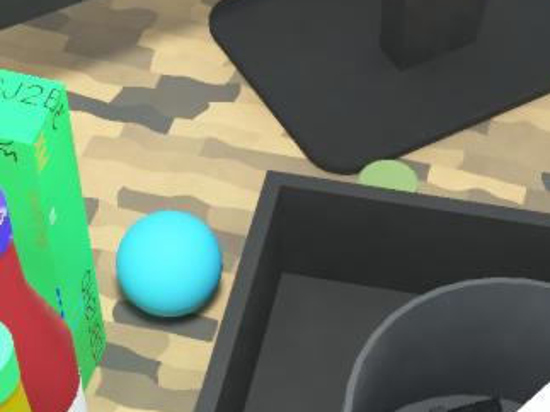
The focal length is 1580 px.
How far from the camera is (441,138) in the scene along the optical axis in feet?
3.10

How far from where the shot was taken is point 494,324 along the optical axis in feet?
2.48

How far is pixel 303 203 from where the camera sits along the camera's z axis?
83.1 cm

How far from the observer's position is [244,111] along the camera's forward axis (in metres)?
0.97

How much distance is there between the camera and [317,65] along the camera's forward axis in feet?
3.21

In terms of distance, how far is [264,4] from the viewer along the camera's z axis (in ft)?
3.33
